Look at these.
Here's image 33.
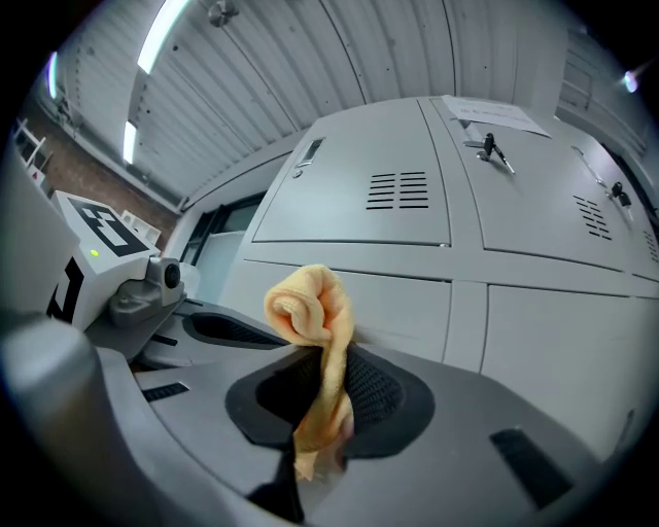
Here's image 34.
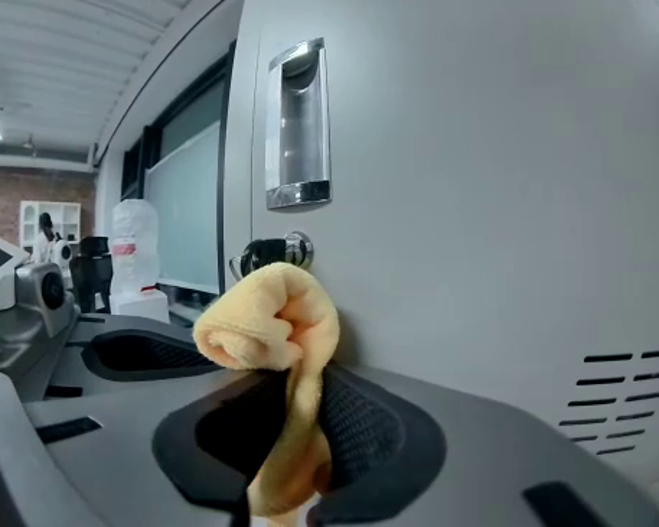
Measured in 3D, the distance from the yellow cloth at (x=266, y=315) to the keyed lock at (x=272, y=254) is 3.3 cm.
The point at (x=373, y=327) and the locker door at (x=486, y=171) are 8.1 cm apart.
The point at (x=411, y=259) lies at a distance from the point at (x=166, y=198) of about 239.0 cm.
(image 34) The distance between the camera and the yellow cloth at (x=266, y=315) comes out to 9.2 cm.
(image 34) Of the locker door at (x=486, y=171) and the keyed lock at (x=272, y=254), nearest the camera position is the locker door.
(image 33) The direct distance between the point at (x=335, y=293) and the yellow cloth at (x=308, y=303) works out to 2.1 cm.
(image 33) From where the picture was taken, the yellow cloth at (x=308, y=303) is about 9.4 cm away.
